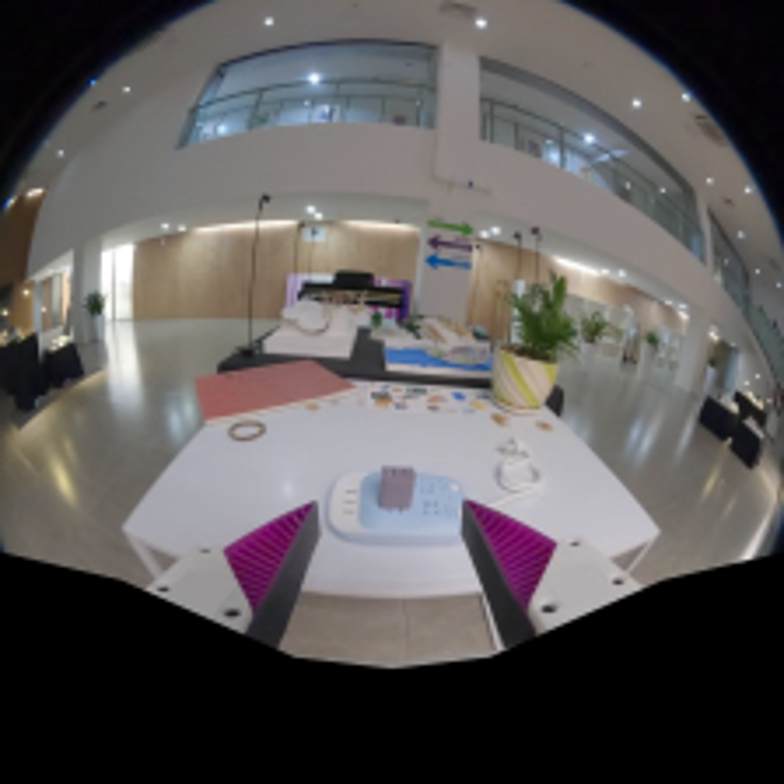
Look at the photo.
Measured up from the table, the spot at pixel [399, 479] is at 0.078 m.
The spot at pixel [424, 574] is 0.000 m above the table.
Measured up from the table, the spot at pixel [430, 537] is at 0.022 m.
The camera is 0.292 m above the table.
